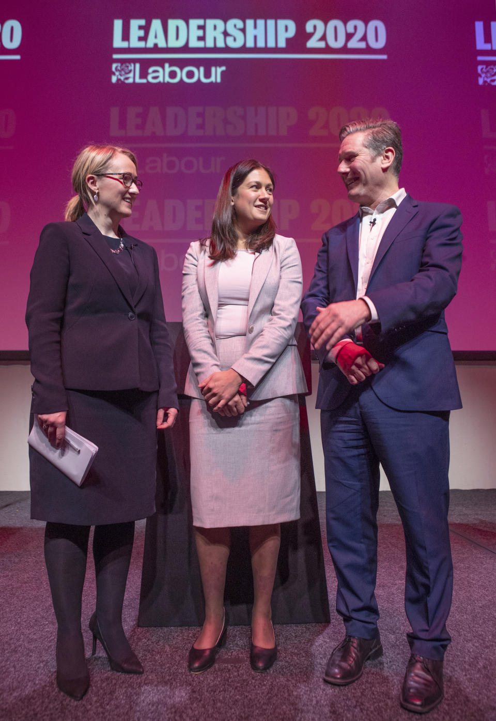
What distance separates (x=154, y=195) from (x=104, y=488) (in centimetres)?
256

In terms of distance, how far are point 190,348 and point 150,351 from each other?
0.16 metres

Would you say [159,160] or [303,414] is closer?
[303,414]

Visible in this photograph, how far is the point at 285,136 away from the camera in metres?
3.50

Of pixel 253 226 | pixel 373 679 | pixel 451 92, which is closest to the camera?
pixel 373 679

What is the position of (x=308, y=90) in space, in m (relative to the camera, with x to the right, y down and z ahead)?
(0.43, -1.91, 3.49)

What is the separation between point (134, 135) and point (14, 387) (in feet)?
7.24

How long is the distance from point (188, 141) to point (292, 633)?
10.2 feet

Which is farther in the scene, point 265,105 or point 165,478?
point 265,105

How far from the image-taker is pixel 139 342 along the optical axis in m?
1.56

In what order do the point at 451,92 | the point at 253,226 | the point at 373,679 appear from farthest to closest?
the point at 451,92
the point at 253,226
the point at 373,679

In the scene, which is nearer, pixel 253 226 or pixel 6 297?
pixel 253 226

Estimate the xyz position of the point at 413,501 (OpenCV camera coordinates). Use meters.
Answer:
(0.47, 0.40, 1.41)

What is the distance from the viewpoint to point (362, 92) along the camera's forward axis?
11.4 ft

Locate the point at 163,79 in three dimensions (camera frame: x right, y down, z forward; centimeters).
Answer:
(-60, -198, 348)

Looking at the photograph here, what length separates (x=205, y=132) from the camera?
351cm

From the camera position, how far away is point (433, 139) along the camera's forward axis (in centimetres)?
346

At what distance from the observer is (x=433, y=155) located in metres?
3.46

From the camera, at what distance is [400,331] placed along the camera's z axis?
4.74 feet

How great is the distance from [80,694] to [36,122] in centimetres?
350

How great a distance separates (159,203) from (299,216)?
1.00 meters

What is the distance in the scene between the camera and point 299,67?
3492mm

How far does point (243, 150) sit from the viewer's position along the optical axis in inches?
138
